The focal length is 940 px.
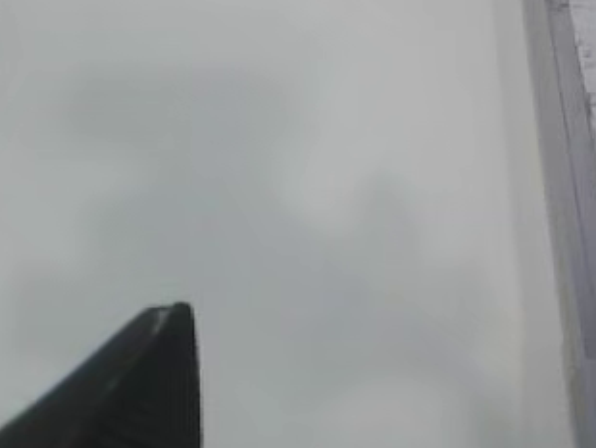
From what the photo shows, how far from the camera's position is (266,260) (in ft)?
1.155

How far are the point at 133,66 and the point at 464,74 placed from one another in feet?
0.457

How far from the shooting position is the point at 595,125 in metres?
0.365

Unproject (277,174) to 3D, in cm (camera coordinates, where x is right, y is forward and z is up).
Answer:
(-0.8, 37.2, 2.0)

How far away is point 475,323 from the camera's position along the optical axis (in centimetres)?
33.5

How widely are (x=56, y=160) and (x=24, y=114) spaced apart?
0.092 feet

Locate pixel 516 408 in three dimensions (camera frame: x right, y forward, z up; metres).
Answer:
(0.073, 0.318, -0.061)

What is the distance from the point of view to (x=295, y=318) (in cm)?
34.0

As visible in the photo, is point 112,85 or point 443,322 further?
point 112,85

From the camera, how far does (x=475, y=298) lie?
13.36 inches

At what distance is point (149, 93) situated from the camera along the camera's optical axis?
395mm

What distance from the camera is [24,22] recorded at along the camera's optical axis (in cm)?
41.9

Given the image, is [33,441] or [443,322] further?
[443,322]

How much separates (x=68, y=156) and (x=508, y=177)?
0.172 metres

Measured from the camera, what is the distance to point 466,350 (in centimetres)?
33.0

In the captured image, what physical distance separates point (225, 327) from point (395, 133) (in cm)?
10.4

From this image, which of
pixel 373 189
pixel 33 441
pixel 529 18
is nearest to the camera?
pixel 33 441

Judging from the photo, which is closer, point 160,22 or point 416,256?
point 416,256

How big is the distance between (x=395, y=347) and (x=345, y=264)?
0.037 meters

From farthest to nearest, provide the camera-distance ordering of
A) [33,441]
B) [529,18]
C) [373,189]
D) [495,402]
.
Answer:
[529,18]
[373,189]
[495,402]
[33,441]

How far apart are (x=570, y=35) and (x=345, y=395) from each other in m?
0.182

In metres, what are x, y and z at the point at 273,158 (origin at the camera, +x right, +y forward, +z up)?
(-0.010, 0.376, 0.026)

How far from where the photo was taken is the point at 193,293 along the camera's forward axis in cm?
34.7
